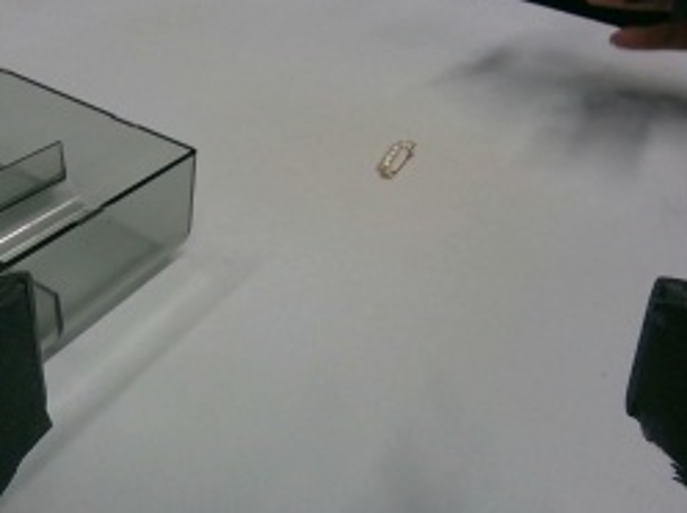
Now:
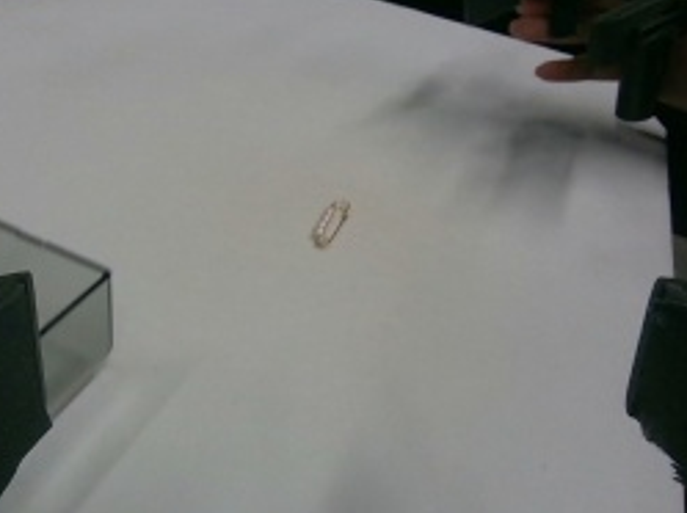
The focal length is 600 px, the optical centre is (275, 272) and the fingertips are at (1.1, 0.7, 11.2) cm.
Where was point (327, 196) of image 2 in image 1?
[393, 136]
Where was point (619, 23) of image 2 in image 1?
out of view
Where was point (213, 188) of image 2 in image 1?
[285, 122]
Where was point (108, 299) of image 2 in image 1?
[192, 174]
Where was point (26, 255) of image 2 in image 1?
[118, 135]
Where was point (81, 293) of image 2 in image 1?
[164, 165]
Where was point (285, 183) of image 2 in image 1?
[353, 124]
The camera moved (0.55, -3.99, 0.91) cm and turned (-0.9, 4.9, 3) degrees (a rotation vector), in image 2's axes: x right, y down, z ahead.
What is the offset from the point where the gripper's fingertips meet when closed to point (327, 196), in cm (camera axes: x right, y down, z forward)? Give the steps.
Match in image 1: (393, 136)
Lens distortion: small
Without the rotation = (393, 136) rotated by (0.9, -4.9, -3) degrees = (333, 123)
Parallax in y = 123 - 196 = -73 px
Pixels from centre = 123 - 272 = -149 px
Depth = (focal length × move down - pixels from centre × move ahead) / parallax = (600 × (-3.99) - (-149) × 0.91) / (-73) = (-2394 - (-135.59)) / (-73) = -2258.41 / (-73) = 30.9 cm
Right of the camera = (x - centre x) × depth / focal length = (327 - 275) × 30.9 / 600 = 2.7 cm
Down from the camera = (y - centre y) × depth / focal length = (196 - 272) × 30.9 / 600 = -3.9 cm
Offset = (right, down, depth) - fingertips = (2.7, -3.9, 30.9) - (1.1, 0.7, 11.2) = (1.6, -4.6, 19.7) cm
If I closed now, would that point be between the fingertips? no
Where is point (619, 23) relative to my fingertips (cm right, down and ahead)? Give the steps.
Match in image 1: out of view, so can't triangulate
Estimated depth ≈ 27.8 cm
Right of the camera ≈ 16.1 cm
Down from the camera ≈ -11.7 cm
Offset = (right, down, depth) - fingertips = (16.1, -11.7, 27.8) - (1.1, 0.7, 11.2) = (15.0, -12.4, 16.6) cm
If I closed now, would that point be between the fingertips? no
